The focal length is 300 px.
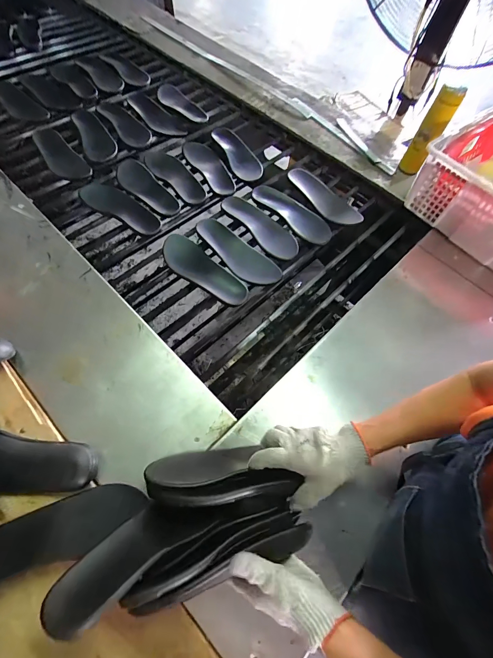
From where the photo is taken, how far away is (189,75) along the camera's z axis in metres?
1.10

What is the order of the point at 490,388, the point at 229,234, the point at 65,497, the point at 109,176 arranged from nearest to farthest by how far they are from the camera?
the point at 490,388
the point at 65,497
the point at 229,234
the point at 109,176

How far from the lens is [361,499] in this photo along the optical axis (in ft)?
1.82

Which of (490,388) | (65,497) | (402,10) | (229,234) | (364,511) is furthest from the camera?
(402,10)

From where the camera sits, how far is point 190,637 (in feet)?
1.39

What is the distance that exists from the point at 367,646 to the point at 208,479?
250mm

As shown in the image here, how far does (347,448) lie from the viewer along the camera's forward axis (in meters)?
0.42

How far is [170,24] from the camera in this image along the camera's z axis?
116.2cm

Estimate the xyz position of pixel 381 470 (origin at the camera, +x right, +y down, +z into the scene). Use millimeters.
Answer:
(256, 267, 572)

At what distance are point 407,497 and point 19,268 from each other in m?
0.86

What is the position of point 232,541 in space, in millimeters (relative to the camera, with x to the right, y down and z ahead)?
(-19, 286, 409)

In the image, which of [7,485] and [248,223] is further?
[248,223]

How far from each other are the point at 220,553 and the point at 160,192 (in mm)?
836

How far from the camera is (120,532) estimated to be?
1.318ft

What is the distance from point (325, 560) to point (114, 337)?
553 mm

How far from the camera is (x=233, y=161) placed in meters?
0.93

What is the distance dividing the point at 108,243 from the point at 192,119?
50.0 cm

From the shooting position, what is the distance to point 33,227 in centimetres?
72.9

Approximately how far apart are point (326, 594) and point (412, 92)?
1412 mm

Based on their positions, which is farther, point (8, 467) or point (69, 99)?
point (69, 99)

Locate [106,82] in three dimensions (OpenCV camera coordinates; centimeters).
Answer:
(-48.6, -85.7, 105.6)

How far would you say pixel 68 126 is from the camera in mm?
939
